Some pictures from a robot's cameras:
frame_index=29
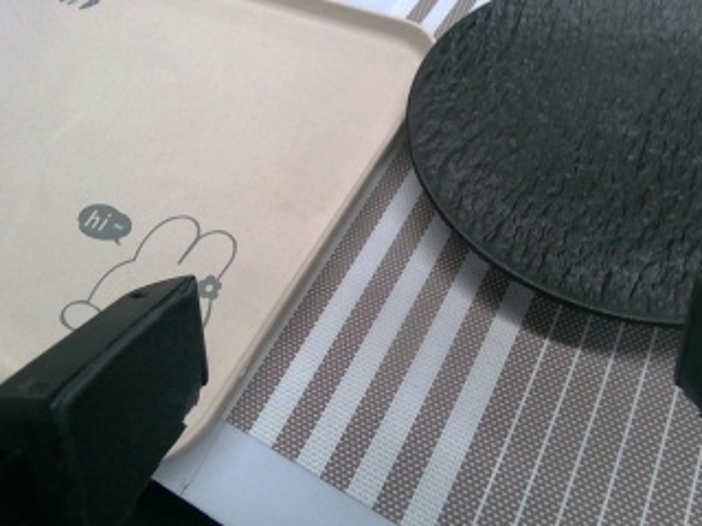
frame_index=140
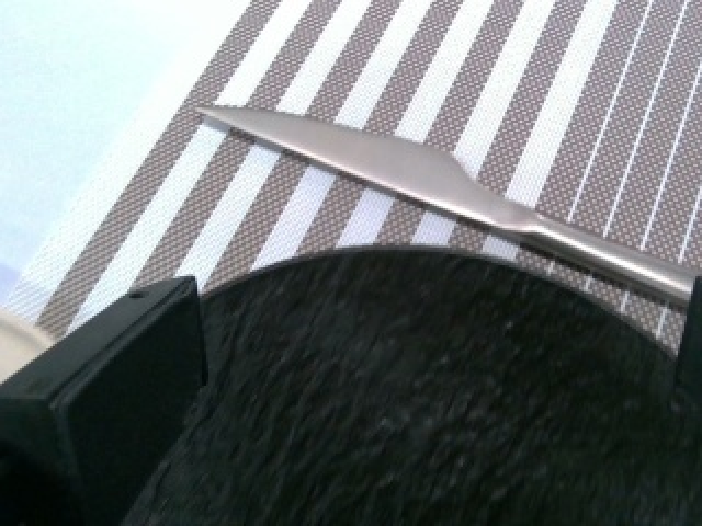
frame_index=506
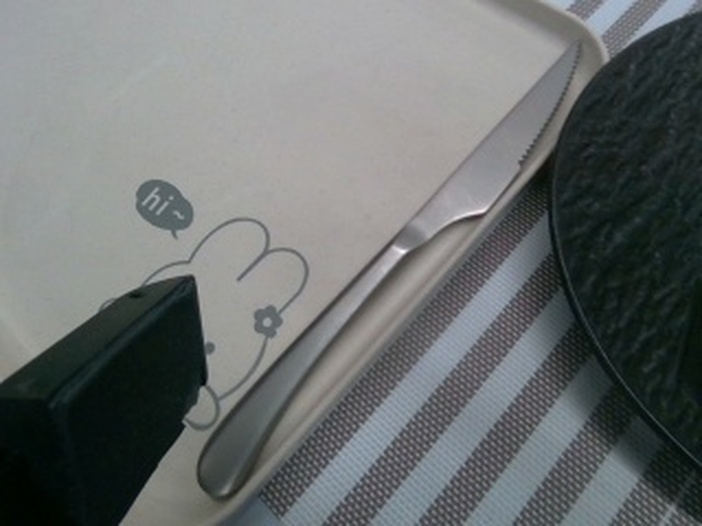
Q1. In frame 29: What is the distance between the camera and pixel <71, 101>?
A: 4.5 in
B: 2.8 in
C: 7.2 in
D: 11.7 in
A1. D

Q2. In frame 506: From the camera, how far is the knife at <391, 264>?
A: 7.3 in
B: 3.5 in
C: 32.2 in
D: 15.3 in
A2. A

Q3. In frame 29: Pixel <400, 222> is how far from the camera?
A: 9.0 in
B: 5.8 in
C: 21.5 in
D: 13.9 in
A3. A

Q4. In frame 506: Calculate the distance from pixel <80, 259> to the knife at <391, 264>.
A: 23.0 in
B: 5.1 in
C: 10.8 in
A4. B

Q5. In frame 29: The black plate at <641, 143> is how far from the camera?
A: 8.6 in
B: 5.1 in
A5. A

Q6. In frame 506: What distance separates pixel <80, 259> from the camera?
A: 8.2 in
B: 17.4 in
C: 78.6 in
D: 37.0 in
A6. A

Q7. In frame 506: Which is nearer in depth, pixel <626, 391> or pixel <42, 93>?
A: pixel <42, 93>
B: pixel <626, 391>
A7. B

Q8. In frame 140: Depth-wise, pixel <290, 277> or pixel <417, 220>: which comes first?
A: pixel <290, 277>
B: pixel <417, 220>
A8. A

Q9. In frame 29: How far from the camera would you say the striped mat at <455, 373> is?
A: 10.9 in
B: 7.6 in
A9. B

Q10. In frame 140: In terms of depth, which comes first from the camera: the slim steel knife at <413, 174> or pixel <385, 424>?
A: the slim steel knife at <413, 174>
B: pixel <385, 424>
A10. B

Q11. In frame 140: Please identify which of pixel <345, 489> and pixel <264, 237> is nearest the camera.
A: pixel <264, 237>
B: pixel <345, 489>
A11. B

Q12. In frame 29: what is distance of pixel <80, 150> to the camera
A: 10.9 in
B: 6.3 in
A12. A

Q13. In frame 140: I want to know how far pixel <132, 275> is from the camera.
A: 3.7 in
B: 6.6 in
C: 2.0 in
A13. B

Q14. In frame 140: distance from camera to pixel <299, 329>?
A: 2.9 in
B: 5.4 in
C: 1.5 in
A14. B

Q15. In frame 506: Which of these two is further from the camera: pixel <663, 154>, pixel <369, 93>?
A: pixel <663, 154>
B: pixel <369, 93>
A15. B

